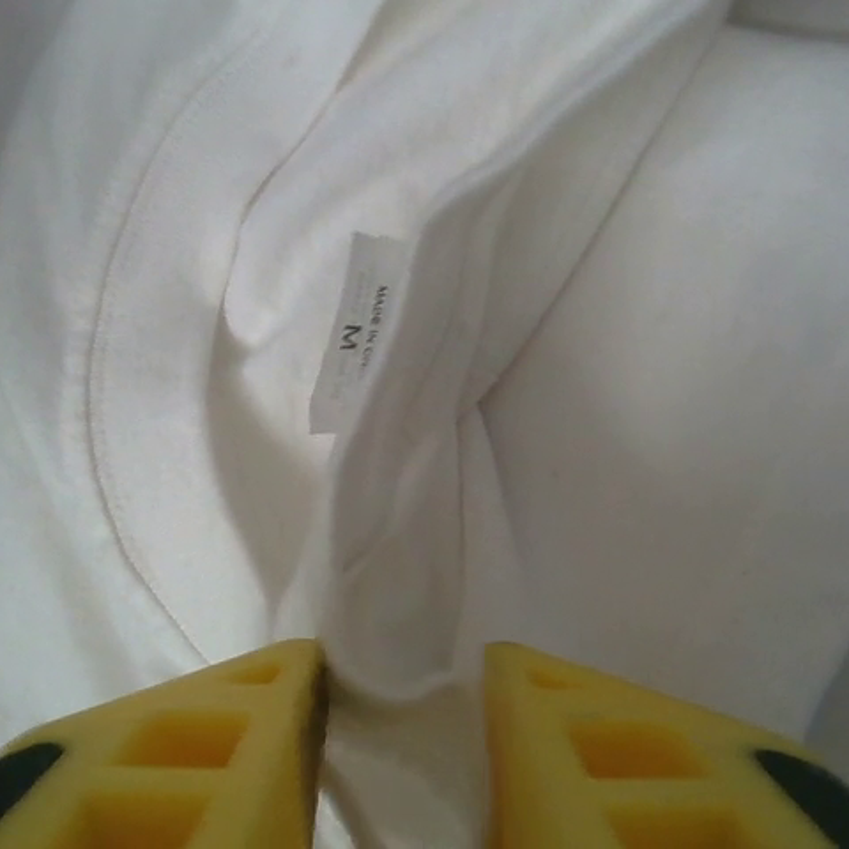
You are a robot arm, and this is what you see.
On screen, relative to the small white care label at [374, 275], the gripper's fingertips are lower.
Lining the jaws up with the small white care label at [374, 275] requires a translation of 0.6 cm to the left and 4.1 cm up.
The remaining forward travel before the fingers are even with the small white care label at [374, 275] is 5.0 cm.
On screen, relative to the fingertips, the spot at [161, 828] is lower.
